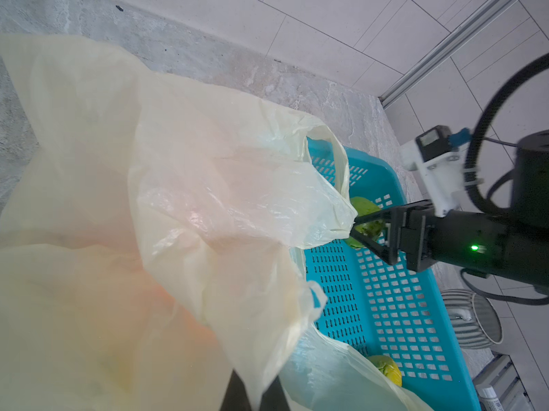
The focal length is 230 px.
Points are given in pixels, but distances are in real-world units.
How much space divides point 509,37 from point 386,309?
711 millimetres

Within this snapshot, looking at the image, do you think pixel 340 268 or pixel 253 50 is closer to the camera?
pixel 340 268

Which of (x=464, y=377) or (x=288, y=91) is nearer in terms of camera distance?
(x=464, y=377)

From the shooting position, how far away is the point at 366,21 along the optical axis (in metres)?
0.561

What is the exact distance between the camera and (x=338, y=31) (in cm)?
56.4

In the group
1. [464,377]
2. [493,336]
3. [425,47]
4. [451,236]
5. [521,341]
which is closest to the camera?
[451,236]

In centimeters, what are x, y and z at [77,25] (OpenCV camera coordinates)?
(-26.6, -22.8, 29.6)

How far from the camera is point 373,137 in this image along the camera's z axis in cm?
64.7

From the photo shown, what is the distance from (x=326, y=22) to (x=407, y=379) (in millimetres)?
645

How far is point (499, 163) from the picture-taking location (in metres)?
0.638

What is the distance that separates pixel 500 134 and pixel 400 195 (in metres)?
0.437

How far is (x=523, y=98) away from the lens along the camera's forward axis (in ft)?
2.024

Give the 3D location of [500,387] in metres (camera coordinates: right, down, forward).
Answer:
(0.471, 0.357, 0.514)

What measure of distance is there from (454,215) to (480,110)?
0.588m

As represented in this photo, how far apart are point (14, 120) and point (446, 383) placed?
58.4 cm

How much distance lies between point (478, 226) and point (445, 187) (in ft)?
0.150

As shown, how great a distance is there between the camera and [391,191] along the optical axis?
0.430 meters

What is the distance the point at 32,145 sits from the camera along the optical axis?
0.220 meters

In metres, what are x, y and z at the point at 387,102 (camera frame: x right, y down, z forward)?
(0.367, -0.314, 0.813)

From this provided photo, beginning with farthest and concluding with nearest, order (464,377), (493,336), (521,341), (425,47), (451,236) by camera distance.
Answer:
1. (425,47)
2. (521,341)
3. (493,336)
4. (464,377)
5. (451,236)

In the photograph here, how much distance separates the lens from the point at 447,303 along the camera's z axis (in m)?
0.468

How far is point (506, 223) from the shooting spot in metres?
0.236

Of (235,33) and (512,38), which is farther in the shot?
(512,38)
